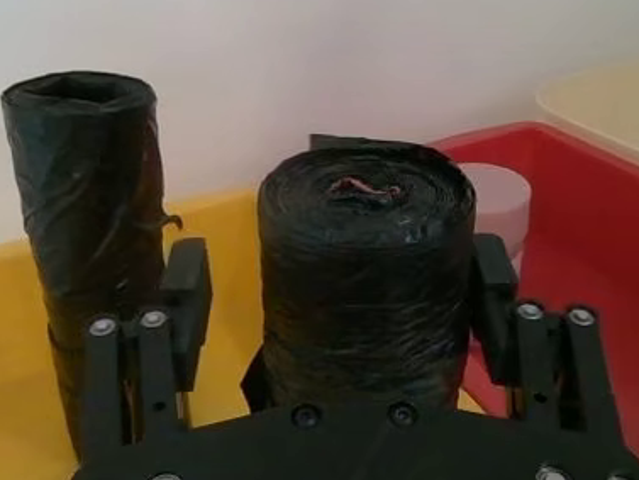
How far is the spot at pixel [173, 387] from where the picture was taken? 14.0 centimetres.
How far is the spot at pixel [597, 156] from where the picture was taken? 37.2 centimetres.
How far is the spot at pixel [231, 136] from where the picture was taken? 40.4 centimetres.
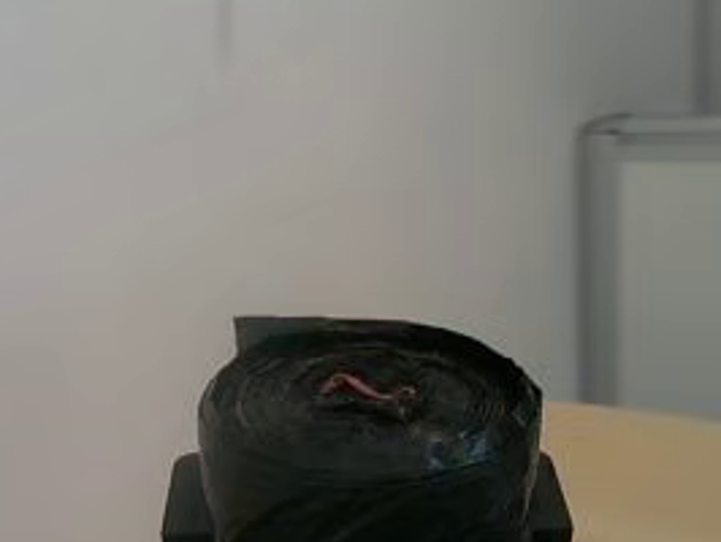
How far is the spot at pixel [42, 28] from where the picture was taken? 43.0 centimetres.
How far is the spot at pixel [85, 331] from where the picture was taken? 47.0 centimetres.
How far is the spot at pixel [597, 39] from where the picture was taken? 94.3 centimetres.
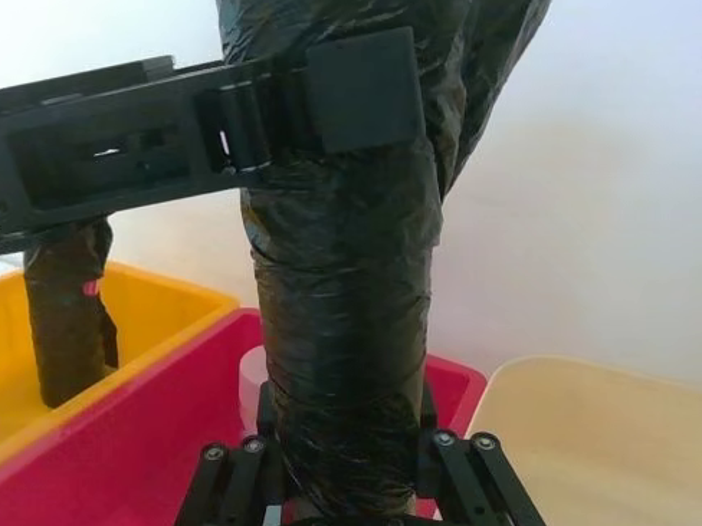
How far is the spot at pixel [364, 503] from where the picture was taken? 14.7 centimetres.
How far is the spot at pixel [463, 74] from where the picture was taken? 12.1 centimetres.
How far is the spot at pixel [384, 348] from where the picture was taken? 13.3 centimetres.
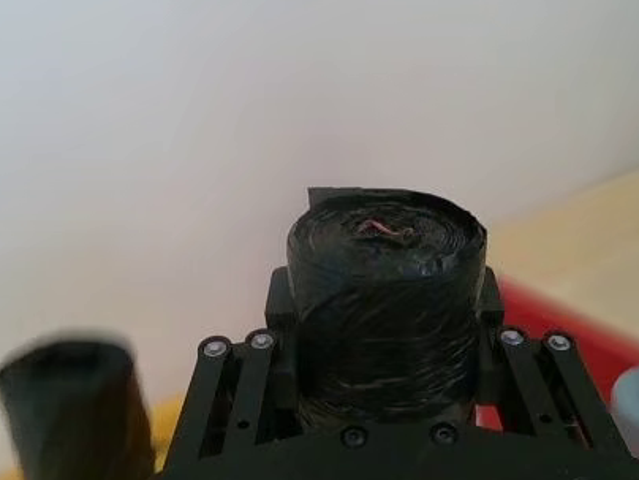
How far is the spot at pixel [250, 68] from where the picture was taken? 40.0 centimetres.
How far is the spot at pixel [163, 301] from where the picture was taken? 40.0 centimetres.
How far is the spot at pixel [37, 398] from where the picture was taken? 21.5 centimetres.
